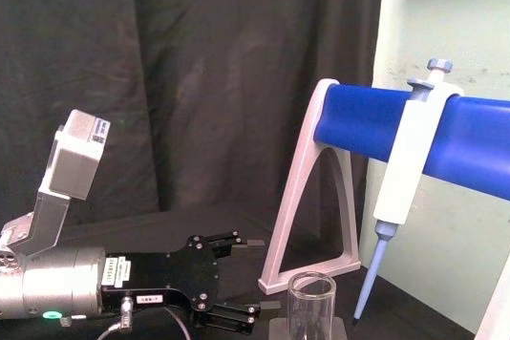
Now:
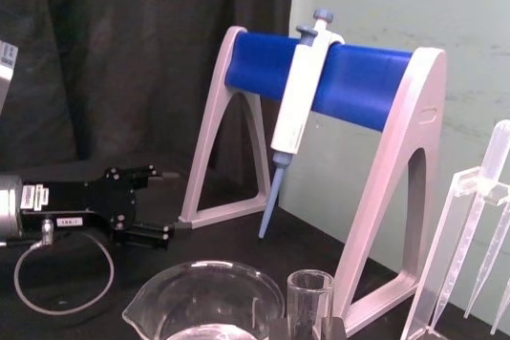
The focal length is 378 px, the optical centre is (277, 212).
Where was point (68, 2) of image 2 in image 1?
[159, 62]
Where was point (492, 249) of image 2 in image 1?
out of view
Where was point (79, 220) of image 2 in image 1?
[159, 297]
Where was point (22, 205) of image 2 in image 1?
[103, 281]
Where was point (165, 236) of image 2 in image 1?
[251, 319]
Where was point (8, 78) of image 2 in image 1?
[97, 157]
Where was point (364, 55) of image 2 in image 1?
[495, 110]
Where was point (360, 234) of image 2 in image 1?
[497, 335]
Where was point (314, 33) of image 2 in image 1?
[430, 87]
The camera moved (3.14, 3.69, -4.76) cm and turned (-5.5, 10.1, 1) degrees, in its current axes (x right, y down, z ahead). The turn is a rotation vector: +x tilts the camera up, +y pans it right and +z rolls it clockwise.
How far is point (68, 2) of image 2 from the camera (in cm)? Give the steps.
In image 1: (159, 62)
Lens distortion: small
Without the rotation = (159, 62) rotated by (5.5, -10.1, -1) degrees = (70, 7)
Parallax in y = 7 - 2 = 5 px, too small to triangulate
Depth ≈ 62.8 cm
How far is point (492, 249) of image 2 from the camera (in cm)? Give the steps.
In image 1: out of view, so can't triangulate
Depth ≈ 30.2 cm
